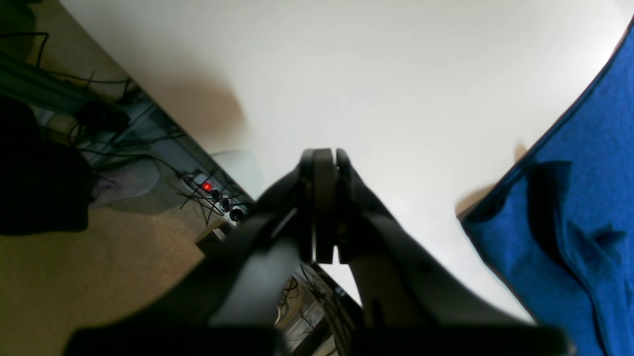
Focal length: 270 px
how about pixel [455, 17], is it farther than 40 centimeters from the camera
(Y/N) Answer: N
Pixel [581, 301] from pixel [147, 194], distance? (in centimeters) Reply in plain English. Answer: Between pixel [581, 301] and pixel [147, 194], the distance is 101 centimeters.
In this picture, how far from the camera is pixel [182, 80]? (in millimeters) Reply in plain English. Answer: Pixel [182, 80] lies at roughly 167 millimeters from the camera.
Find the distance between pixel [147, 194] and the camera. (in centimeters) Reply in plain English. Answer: In camera coordinates, pixel [147, 194] has a depth of 86 centimeters.
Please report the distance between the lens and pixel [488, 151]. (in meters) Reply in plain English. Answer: Along the camera's viewing axis, pixel [488, 151] is 0.20 meters out.
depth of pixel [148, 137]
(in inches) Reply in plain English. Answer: The estimated depth of pixel [148, 137] from the camera is 31 inches.
